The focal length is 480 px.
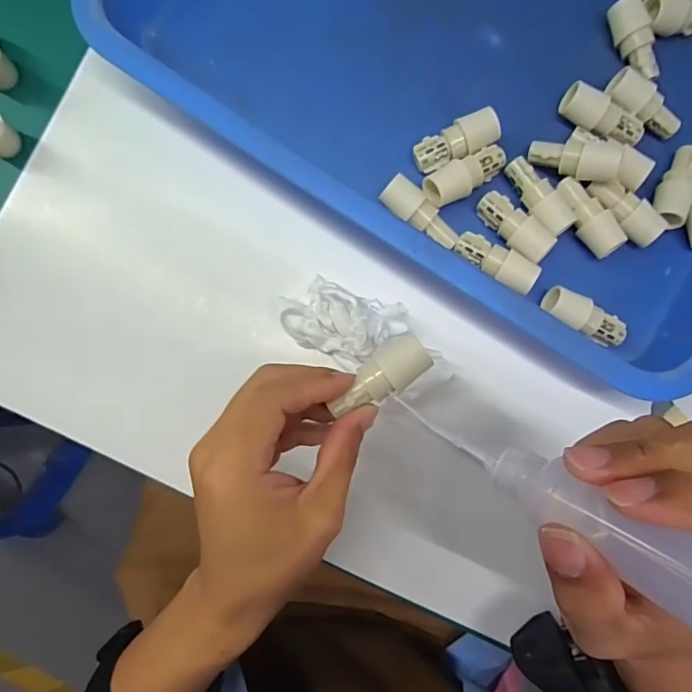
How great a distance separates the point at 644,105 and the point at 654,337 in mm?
149

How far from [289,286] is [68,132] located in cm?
17.2

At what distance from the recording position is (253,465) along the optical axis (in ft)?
0.661

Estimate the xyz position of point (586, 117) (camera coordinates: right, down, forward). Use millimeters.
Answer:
(153, -145, 304)

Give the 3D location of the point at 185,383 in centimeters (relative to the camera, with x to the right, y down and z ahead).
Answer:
(-11.7, 2.8, 35.8)

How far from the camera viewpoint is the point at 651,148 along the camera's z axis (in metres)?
0.324

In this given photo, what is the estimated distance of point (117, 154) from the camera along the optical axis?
32.7 cm

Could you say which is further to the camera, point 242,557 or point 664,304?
point 664,304

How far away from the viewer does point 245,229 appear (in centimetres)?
33.1

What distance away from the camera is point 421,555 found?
0.304m

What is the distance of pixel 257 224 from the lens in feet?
1.082

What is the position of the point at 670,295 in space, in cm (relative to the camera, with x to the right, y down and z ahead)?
(21.6, -3.3, 30.9)

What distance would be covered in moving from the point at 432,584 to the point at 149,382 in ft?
0.786

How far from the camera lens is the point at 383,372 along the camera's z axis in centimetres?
22.3

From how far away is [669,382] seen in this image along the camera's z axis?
0.266 metres

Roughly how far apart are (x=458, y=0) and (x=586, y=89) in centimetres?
11.2

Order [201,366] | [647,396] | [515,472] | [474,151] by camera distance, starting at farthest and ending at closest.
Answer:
[201,366] → [474,151] → [647,396] → [515,472]

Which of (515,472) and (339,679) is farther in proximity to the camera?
(339,679)

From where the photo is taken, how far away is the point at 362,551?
0.306m

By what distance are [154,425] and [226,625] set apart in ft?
0.603

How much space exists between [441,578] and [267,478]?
0.160 meters

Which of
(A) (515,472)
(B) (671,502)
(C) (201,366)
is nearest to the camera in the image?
(B) (671,502)

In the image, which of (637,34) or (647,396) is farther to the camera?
(637,34)
